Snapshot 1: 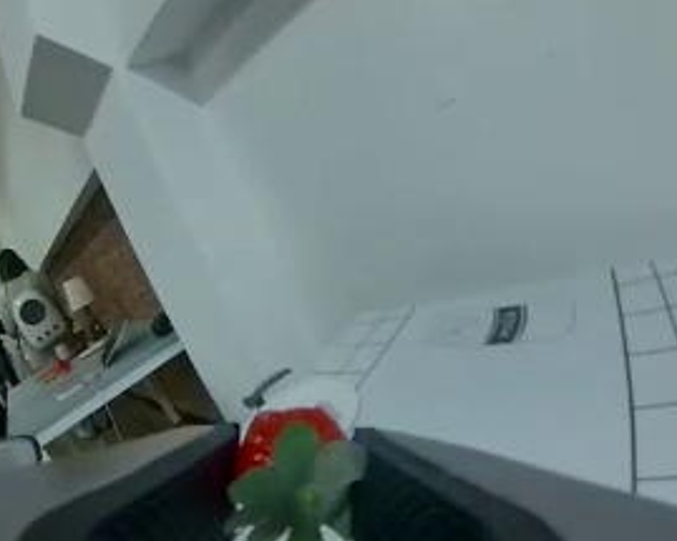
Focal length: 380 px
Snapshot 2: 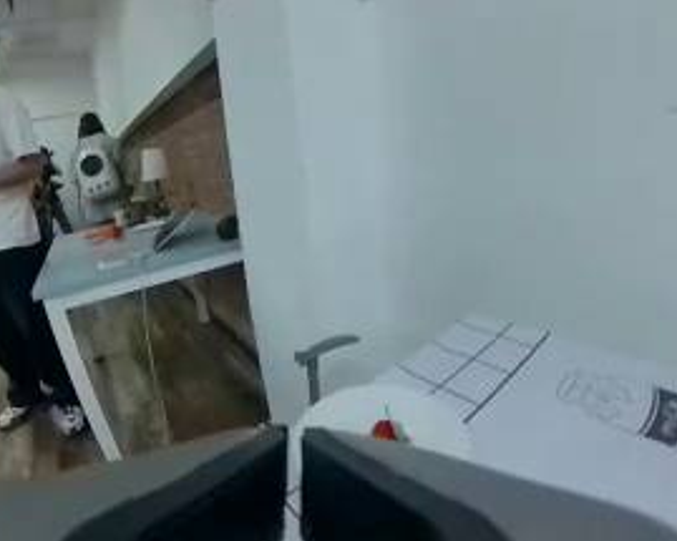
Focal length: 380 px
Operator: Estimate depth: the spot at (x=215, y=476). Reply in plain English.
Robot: The spot at (x=215, y=476) has a depth from the camera of 3.0 in.
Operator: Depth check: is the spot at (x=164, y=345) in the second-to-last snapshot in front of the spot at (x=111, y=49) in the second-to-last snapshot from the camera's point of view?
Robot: No
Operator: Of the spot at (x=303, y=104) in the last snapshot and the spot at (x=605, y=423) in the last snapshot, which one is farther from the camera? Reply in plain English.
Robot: Between the spot at (x=605, y=423) in the last snapshot and the spot at (x=303, y=104) in the last snapshot, the object deeper in the scene is the spot at (x=303, y=104) in the last snapshot.
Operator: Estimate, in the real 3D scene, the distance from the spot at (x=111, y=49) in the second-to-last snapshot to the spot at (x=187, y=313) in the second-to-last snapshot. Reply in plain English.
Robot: The spot at (x=187, y=313) in the second-to-last snapshot lies at a distance from the spot at (x=111, y=49) in the second-to-last snapshot of about 29.0 in.
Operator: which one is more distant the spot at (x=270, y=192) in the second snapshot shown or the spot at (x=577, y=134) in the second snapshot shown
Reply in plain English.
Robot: Of the spot at (x=270, y=192) in the second snapshot shown and the spot at (x=577, y=134) in the second snapshot shown, the one farther from the camera is the spot at (x=270, y=192) in the second snapshot shown.
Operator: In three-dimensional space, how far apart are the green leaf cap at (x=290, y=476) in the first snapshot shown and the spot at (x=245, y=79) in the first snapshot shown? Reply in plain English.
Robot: In the real scene, the green leaf cap at (x=290, y=476) in the first snapshot shown and the spot at (x=245, y=79) in the first snapshot shown are separated by 33.0 in, point to point.
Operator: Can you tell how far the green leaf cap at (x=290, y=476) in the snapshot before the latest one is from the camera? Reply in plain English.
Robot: The z-distance from the camera to the green leaf cap at (x=290, y=476) in the snapshot before the latest one is 3.9 in.
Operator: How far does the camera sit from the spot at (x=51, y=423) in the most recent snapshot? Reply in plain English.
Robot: The spot at (x=51, y=423) in the most recent snapshot lies at roughly 53.8 in from the camera.
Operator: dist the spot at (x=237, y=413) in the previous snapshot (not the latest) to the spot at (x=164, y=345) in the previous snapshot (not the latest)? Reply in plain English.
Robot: The estimated distance from the spot at (x=164, y=345) in the previous snapshot (not the latest) to the spot at (x=237, y=413) in the previous snapshot (not the latest) is 13.6 in.
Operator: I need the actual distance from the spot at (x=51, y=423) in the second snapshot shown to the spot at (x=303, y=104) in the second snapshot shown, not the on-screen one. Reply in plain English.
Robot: The vector from the spot at (x=51, y=423) in the second snapshot shown to the spot at (x=303, y=104) in the second snapshot shown has a length of 67.5 in.
